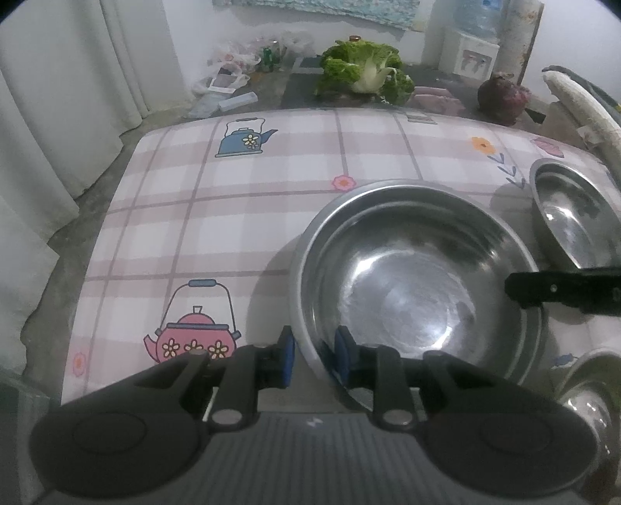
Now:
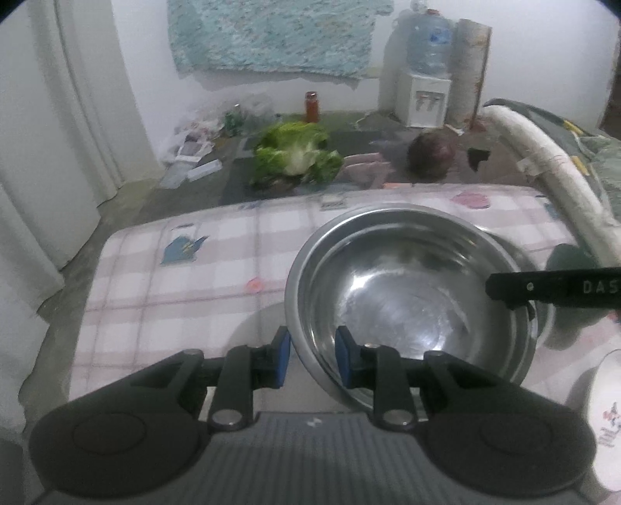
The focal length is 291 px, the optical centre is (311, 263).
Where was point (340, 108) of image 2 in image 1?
hidden
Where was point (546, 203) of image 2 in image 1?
[606, 170]
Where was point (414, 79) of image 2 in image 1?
[462, 38]
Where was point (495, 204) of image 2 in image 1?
[567, 157]
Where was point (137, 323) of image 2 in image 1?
[180, 221]
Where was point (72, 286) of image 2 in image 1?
[86, 215]
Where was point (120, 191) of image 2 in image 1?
[145, 120]
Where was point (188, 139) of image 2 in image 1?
[222, 71]
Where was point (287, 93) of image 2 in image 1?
[328, 35]
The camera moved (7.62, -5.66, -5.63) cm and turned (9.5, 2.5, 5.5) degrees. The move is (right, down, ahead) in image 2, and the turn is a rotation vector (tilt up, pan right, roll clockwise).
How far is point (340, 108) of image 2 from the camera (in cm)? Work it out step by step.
Match in image 1: hidden, so can't triangulate
Depth by eye: about 174.3 cm
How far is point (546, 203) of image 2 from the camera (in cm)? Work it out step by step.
Match in image 1: (606, 170)
Lens distortion: too large to triangulate
Depth by eye: about 41.2 cm
